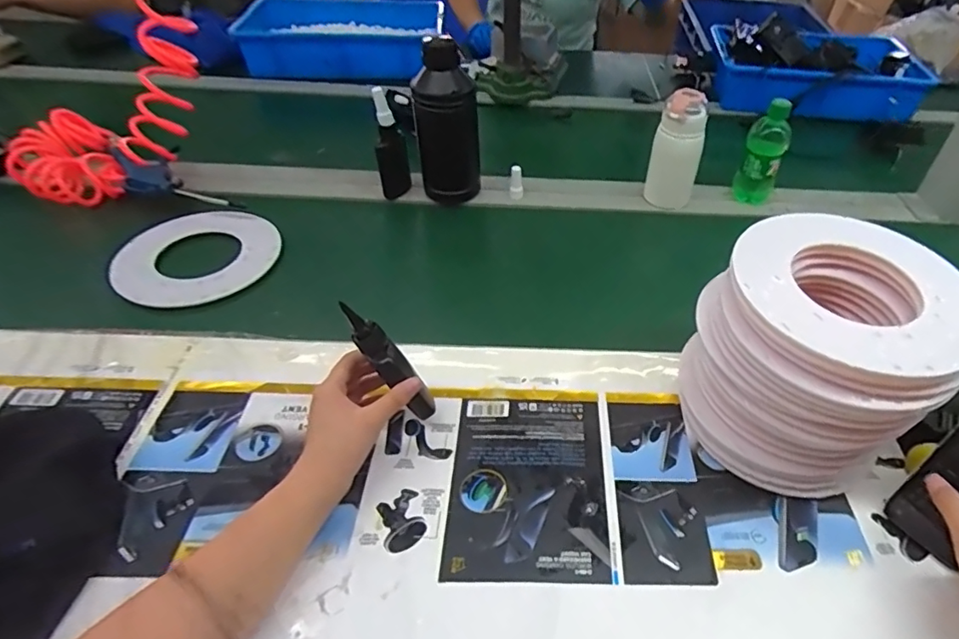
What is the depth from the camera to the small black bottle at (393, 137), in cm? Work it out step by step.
Edges: (382, 87), (395, 199)
True size parallel to the image plane ≈ 16.1 cm
Apparent size = √((395 - 382)² + (199 - 87)²) = 113 px
Focal length ≈ 540 px
Distance = focal length × true size / apparent size = 540 × 16.1 / 113 = 76.9 cm
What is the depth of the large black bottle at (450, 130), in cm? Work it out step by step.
Edges: (439, 36), (451, 204)
True size parallel to the image plane ≈ 24.0 cm
Apparent size = √((451 - 439)² + (204 - 36)²) = 168 px
Distance = focal length × true size / apparent size = 540 × 24.0 / 168 = 77.1 cm
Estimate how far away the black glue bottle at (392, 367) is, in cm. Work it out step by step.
Edges: (340, 301), (431, 415)
True size parallel to the image plane ≈ 13.2 cm
Apparent size = √((431 - 340)² + (415 - 301)²) = 146 px
Distance = focal length × true size / apparent size = 540 × 13.2 / 146 = 48.8 cm
